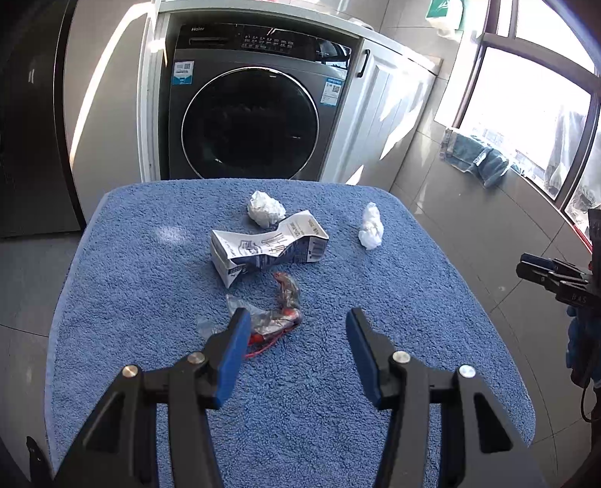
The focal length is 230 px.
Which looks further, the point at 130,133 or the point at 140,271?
the point at 130,133

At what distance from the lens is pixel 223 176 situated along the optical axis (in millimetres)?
808

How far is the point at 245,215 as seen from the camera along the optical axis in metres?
0.328

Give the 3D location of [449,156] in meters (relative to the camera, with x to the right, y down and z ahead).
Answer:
(0.600, -0.356, 0.756)

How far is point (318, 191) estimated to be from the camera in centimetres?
42.4

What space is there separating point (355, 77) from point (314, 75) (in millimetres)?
178

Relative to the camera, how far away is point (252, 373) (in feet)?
0.563

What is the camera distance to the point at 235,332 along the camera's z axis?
95 millimetres

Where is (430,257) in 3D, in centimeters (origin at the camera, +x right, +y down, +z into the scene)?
(22.3, 2.2, 35.9)

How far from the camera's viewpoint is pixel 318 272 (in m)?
0.280

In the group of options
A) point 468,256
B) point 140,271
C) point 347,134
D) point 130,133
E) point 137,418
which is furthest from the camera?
point 347,134

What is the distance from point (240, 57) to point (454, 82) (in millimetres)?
884

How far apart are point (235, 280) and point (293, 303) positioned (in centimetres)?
6.9

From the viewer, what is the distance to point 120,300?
182 mm

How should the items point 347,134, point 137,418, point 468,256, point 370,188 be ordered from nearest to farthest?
point 137,418 → point 370,188 → point 468,256 → point 347,134

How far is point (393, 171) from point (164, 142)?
3.373 feet

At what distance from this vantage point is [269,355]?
188 mm

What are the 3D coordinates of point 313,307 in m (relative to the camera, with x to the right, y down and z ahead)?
(0.014, 0.067, 0.240)

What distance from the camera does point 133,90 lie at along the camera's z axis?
1.467ft

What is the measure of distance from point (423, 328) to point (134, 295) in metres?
0.332

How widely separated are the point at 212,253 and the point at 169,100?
0.692 meters

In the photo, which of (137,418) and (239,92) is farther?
(239,92)

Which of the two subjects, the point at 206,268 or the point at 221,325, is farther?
the point at 206,268
